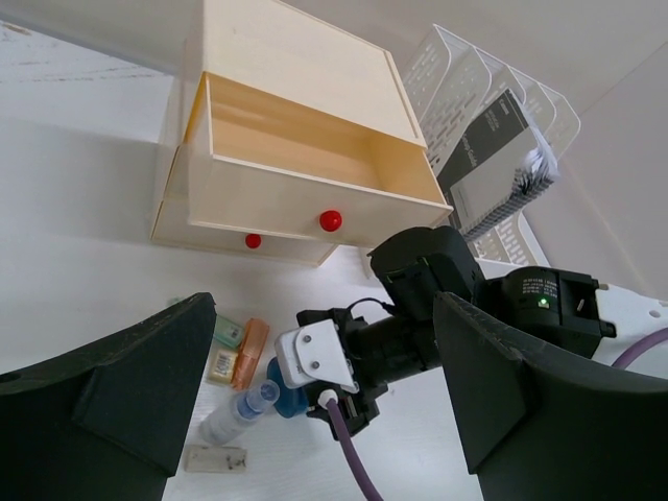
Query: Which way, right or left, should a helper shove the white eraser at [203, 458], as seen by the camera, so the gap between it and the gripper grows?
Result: left
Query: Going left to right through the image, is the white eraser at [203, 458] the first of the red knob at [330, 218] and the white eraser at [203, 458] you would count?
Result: yes
